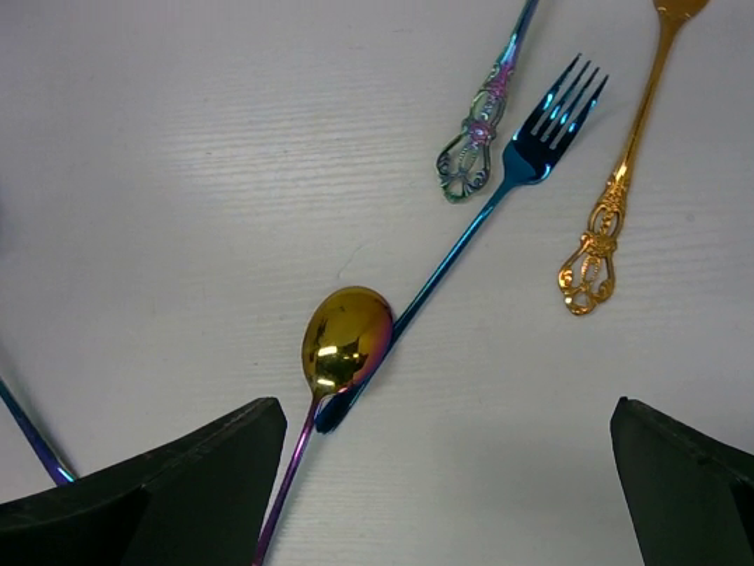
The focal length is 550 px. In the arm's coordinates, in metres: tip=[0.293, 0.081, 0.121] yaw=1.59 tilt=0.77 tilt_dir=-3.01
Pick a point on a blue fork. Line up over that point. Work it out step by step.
Blue fork: pixel (550, 129)
Where the gripper would land: (476, 354)
Error right in the image ≈ 0.035 m
Error up in the image ≈ 0.103 m
Image right, in the arm's axes = (cos(yaw), sin(yaw)) = (cos(1.59), sin(1.59)) = (-0.019, 1.000)
Image up, in the arm's axes = (-sin(yaw), cos(yaw)) = (-1.000, -0.019)
Move = error right × image right + error up × image up = 0.035 × (-0.019, 1.000) + 0.103 × (-1.000, -0.019) = (-0.104, 0.033) m
Target = tip + move = (0.293, 0.081) + (-0.104, 0.033) = (0.189, 0.114) m
Distance to move = √((-0.104)² + 0.033²) = 0.109 m
Already lined up (within 0.02 m)? 0.109 ≥ 0.02, so no
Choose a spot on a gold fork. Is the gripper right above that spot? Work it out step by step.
Gold fork: pixel (593, 290)
Where the gripper would land: (476, 354)
Error right in the image ≈ 0.055 m
Error up in the image ≈ 0.030 m
Image right, in the arm's axes = (cos(yaw), sin(yaw)) = (cos(1.59), sin(1.59)) = (-0.019, 1.000)
Image up, in the arm's axes = (-sin(yaw), cos(yaw)) = (-1.000, -0.019)
Move = error right × image right + error up × image up = 0.055 × (-0.019, 1.000) + 0.030 × (-1.000, -0.019) = (-0.031, 0.054) m
Target = tip + move = (0.293, 0.081) + (-0.031, 0.054) = (0.262, 0.135) m
Distance to move = √((-0.031)² + 0.054²) = 0.062 m
Lined up (within 0.02 m)? 0.062 ≥ 0.02, so no
